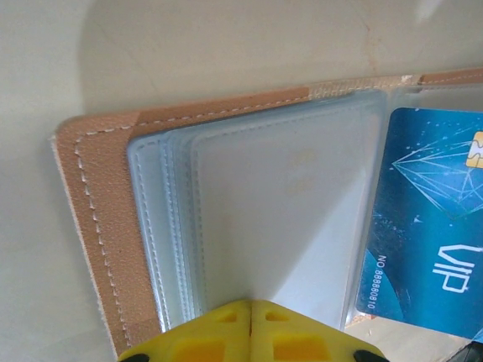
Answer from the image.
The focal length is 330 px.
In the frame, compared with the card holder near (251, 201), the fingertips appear lower.
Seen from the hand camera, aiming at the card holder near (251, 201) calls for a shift up.
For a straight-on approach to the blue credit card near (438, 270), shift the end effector 6.1 centimeters to the right and 0.4 centimeters up.
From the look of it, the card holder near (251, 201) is 7.6 centimeters from the camera.
